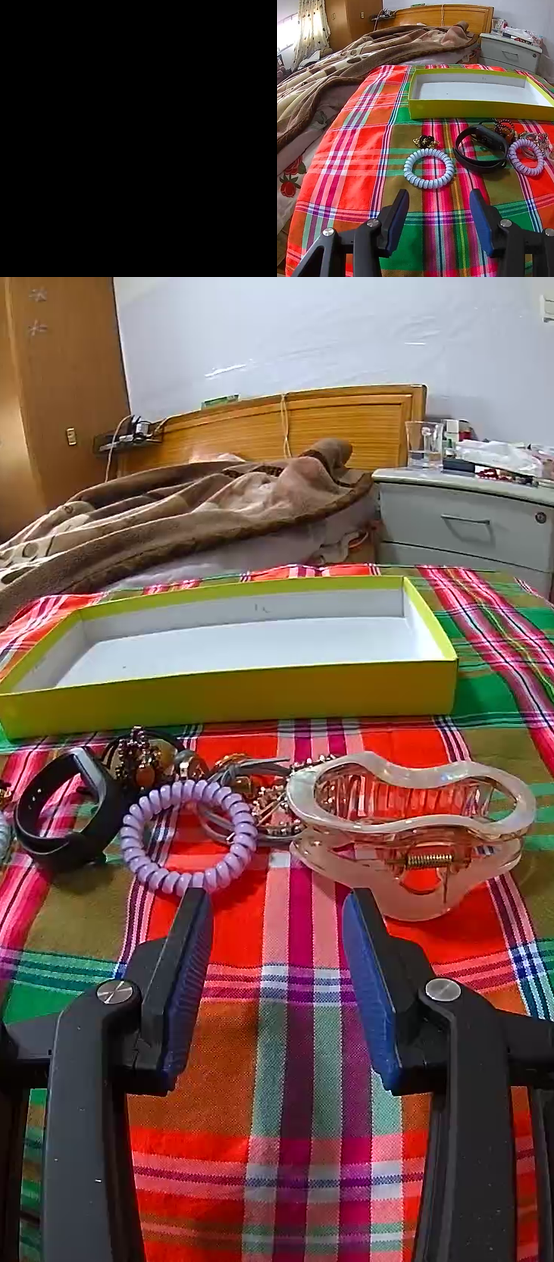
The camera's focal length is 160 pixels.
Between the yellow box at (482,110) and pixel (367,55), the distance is 817 millimetres.
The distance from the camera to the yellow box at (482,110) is 225 millimetres.
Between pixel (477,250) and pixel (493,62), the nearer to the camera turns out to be pixel (477,250).
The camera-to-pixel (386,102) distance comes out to 293 millimetres.
